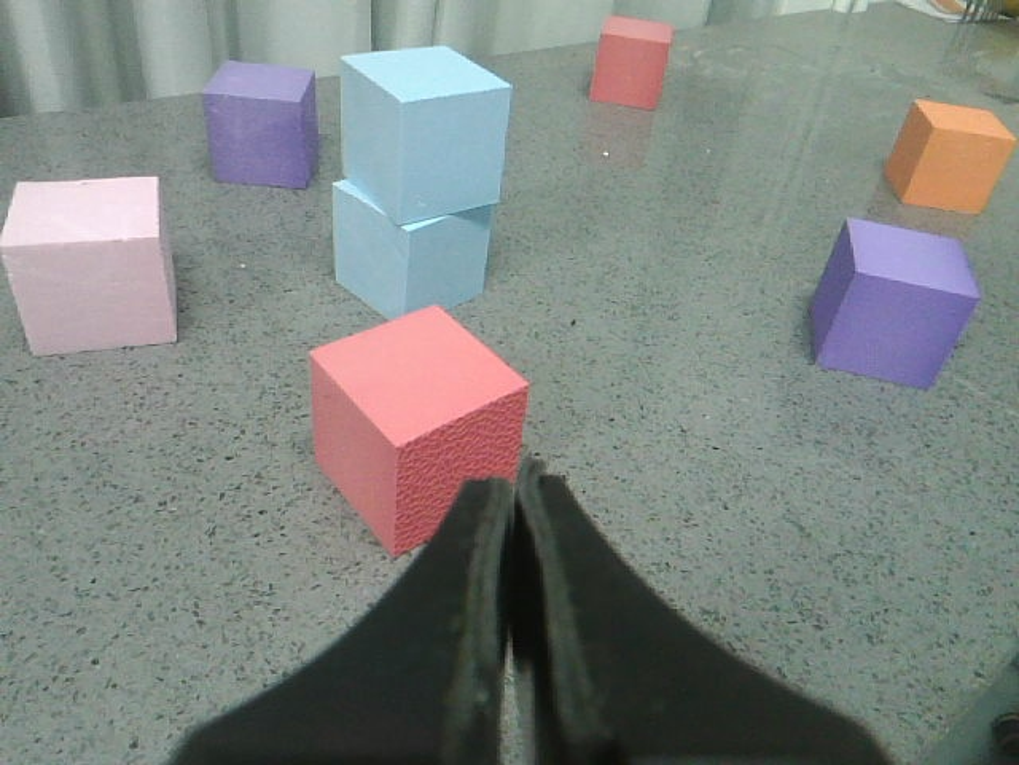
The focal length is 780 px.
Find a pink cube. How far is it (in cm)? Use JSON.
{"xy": [419, 410], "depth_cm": 27.6}
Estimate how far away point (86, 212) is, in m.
0.357
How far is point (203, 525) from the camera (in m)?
0.301
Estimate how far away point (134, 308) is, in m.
0.366
